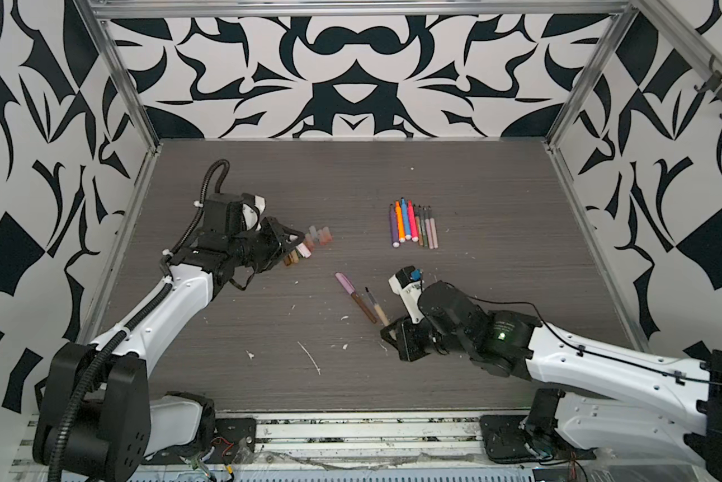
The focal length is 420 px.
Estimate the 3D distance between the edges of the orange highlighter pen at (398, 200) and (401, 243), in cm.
11.3
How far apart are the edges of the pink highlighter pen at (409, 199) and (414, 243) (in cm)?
11.7
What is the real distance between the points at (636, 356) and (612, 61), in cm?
80.2
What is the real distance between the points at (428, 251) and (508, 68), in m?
0.526
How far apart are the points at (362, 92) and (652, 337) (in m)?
0.868
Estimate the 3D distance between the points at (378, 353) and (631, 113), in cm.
77.3
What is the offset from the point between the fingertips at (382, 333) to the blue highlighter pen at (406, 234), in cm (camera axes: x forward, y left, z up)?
23.3, -8.4, 15.6
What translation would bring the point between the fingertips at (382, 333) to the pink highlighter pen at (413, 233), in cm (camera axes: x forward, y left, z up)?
23.1, -10.0, 15.8
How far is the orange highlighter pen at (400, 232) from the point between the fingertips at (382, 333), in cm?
29.3
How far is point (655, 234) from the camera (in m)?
0.887
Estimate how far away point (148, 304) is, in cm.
51.6
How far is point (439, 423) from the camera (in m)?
0.783
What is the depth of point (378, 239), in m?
1.030
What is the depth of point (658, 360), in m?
0.477
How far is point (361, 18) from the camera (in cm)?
99.5
